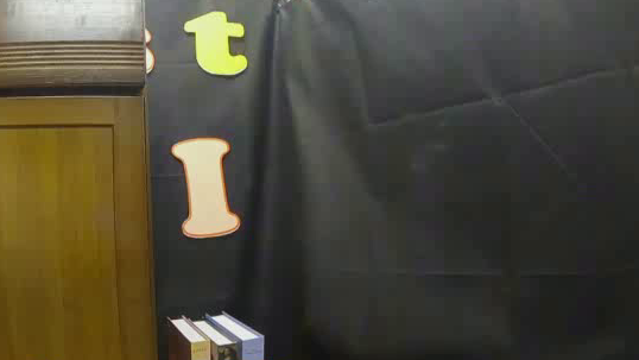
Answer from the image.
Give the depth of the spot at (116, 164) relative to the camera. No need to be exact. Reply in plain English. Around 34 centimetres.
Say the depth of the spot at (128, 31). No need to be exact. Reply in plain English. It's roughly 37 centimetres from the lens.
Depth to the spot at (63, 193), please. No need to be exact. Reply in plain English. Estimated at 31 centimetres.
